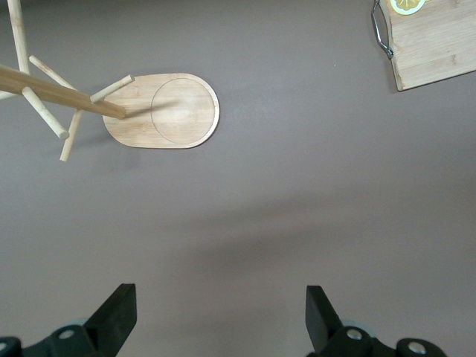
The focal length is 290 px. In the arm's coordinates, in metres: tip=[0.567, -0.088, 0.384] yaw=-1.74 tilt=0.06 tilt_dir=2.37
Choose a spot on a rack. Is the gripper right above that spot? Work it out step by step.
Rack: at (167, 111)
Where the gripper would land: (242, 186)
Offset right in the image ≈ -0.135 m
Offset up in the image ≈ 0.140 m
Image right, in the arm's axes = (cos(yaw), sin(yaw)) = (cos(-1.74), sin(-1.74)) = (-0.168, -0.986)
Image up, in the arm's axes = (-sin(yaw), cos(yaw)) = (0.986, -0.168)
Move = offset right · image right + offset up · image up = -0.135 · (-0.168, -0.986) + 0.140 · (0.986, -0.168) = (0.161, 0.110) m
Target = tip + move = (0.567, -0.088) + (0.161, 0.110) = (0.728, 0.022) m
Length of the move = √(0.161² + 0.110²) = 0.195 m
Lined up (within 0.02 m)? 0.195 ≥ 0.02, so no
